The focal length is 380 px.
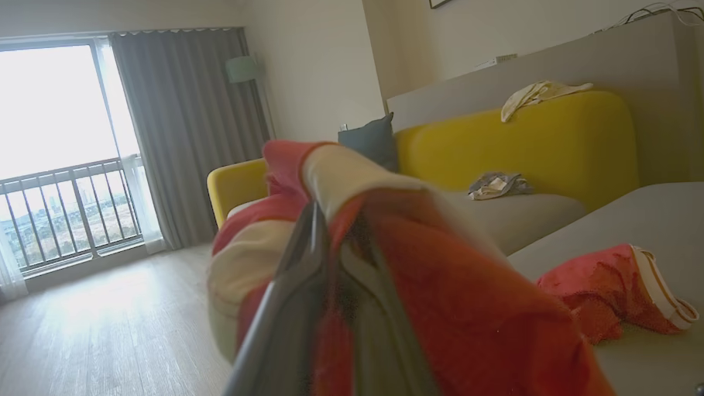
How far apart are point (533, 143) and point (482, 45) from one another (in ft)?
2.933

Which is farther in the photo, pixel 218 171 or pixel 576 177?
pixel 218 171

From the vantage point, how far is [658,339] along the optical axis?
48.2 cm

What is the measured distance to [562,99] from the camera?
129.9 cm

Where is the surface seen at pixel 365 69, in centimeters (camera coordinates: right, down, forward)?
(8.2, -82.0, 236.8)

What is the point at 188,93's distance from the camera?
325.7 centimetres

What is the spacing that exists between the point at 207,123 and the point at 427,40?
2110 mm

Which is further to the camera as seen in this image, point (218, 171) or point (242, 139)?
point (242, 139)

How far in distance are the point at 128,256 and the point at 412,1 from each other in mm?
2905

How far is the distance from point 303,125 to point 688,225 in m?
2.699

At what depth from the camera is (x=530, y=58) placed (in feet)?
4.961

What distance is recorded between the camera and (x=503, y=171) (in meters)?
1.455

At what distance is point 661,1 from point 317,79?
2.043m

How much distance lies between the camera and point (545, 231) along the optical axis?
1091 millimetres

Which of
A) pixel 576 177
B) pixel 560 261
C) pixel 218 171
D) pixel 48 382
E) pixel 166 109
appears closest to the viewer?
pixel 560 261

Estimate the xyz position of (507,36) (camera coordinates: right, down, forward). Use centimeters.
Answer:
(78.2, -81.5, 185.9)

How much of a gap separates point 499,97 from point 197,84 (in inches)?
105.10

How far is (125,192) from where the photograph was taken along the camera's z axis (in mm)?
3110

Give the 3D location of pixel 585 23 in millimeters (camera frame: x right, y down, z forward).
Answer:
(1002, -746, 1569)

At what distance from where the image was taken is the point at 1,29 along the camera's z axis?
8.045 feet

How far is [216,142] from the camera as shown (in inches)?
134.92

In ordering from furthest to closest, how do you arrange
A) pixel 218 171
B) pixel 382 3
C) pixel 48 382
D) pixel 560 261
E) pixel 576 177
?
1. pixel 218 171
2. pixel 382 3
3. pixel 48 382
4. pixel 576 177
5. pixel 560 261

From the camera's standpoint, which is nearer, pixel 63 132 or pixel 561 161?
pixel 561 161
